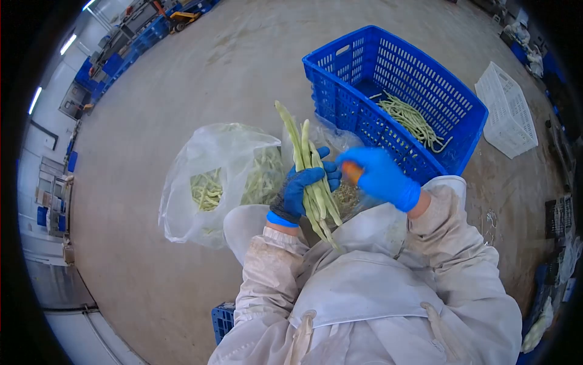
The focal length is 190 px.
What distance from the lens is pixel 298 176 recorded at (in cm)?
33.8

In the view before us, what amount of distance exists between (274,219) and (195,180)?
57.7cm

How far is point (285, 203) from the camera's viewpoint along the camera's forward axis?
0.348 metres

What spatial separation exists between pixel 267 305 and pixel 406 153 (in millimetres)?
581

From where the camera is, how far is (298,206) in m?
0.357

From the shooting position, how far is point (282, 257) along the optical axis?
0.327 m

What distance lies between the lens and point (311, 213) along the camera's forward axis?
373 mm

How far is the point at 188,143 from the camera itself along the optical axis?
2.210 feet

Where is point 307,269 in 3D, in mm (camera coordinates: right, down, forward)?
(8, 187, 430)

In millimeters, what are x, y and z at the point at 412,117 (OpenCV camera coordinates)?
(602, -413, 847)

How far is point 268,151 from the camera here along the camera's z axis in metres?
0.688

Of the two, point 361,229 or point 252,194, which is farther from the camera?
point 252,194

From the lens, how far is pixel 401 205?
0.864ft

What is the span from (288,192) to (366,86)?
1.057 metres

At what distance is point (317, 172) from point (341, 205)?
1.612 feet

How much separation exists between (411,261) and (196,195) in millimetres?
791

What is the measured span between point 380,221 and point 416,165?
23.1cm

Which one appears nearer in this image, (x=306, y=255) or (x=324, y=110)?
(x=306, y=255)

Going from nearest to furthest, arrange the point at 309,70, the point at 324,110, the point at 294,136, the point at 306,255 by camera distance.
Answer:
1. the point at 294,136
2. the point at 306,255
3. the point at 309,70
4. the point at 324,110

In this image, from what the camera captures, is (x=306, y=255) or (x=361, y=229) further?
(x=361, y=229)

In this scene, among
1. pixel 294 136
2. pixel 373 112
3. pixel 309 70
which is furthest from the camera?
pixel 309 70

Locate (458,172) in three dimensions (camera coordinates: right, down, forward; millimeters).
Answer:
(453, -59, 409)

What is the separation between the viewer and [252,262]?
1.115ft
